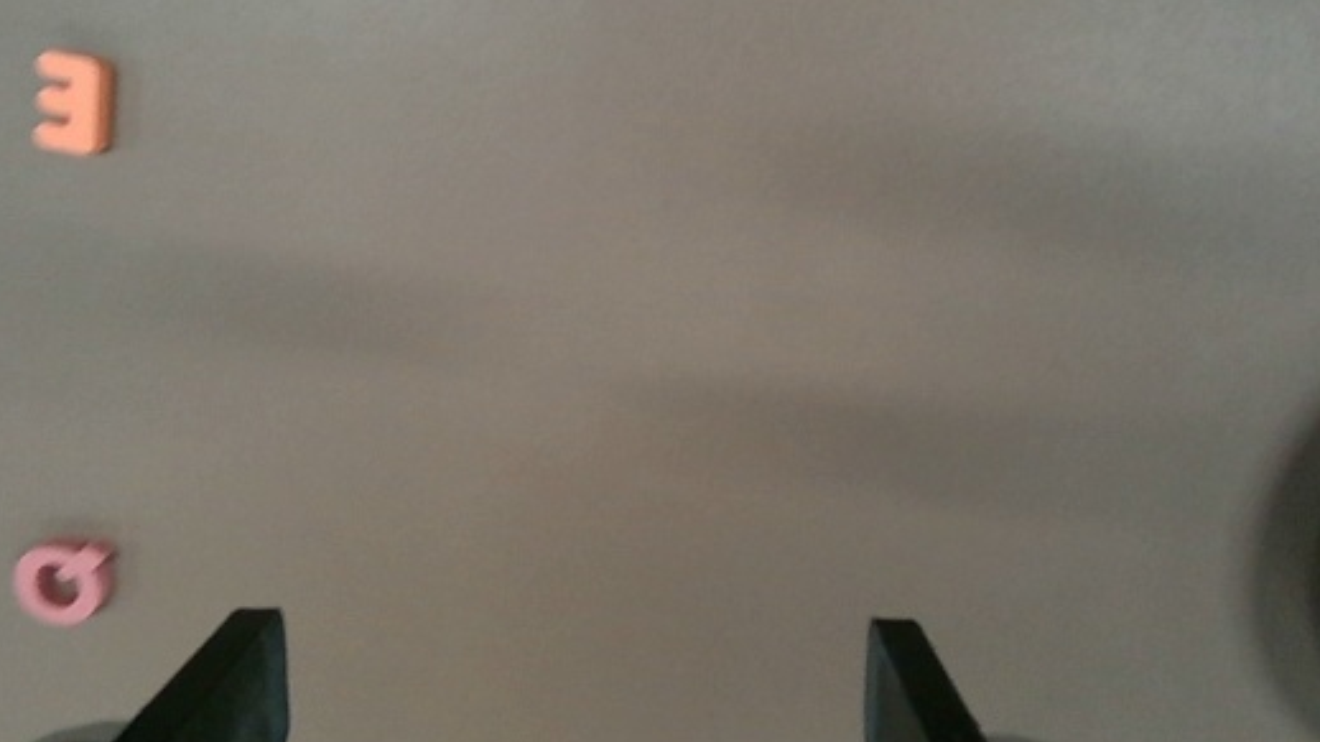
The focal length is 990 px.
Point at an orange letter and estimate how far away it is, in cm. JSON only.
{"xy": [75, 100], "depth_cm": 32.3}
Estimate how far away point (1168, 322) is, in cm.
33.0
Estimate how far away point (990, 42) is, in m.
0.311
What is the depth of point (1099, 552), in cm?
35.1
